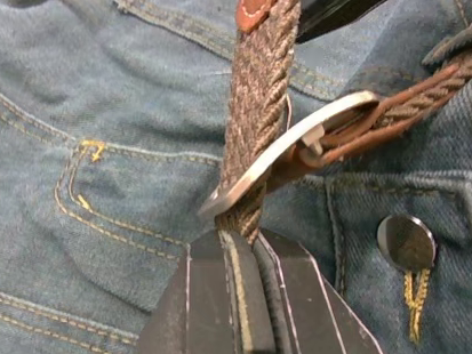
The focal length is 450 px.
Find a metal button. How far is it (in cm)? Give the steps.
Location: (408, 247)
Edges: (378, 243), (434, 243)
Apparent size = 434 - 378 = 56 px
Actual size ~ 1.1 cm
Depth = focal length * actual size / apparent size = 450 * 1.1 / 56 = 8.8 cm
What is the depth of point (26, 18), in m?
0.28
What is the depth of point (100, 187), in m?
0.20
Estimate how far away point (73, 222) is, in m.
0.19
